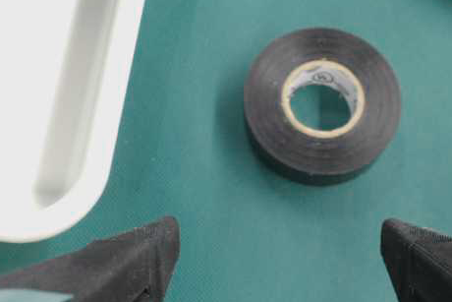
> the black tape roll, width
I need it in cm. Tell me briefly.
Around 6.9 cm, I'd say.
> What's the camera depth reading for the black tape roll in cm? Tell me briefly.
Close to 28.1 cm.
